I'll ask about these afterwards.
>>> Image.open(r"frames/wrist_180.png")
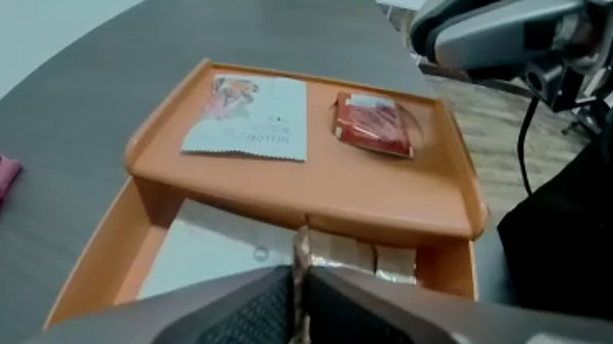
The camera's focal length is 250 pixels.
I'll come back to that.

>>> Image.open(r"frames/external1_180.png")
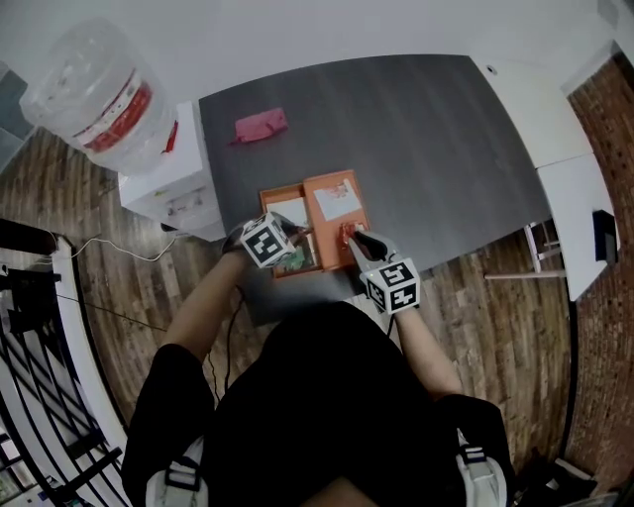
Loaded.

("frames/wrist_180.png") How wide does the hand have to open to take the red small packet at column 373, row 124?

~2.2 inches

